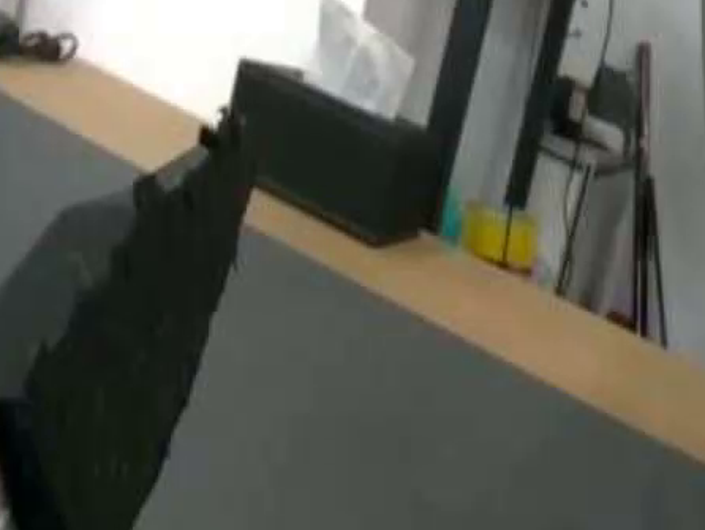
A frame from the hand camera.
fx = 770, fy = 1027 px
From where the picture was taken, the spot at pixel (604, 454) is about 21 in away.
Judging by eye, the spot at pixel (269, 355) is 21 in from the camera.
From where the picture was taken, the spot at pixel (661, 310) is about 120 in away.
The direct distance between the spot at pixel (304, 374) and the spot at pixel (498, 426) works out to 5 in.
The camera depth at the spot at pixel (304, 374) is 20 in.
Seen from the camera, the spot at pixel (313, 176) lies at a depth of 32 in.
